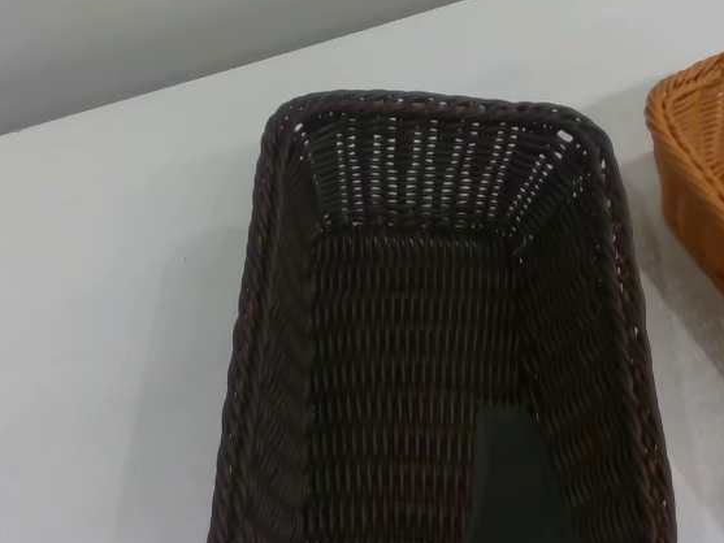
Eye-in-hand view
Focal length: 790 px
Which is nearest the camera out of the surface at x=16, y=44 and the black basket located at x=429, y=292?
the black basket located at x=429, y=292
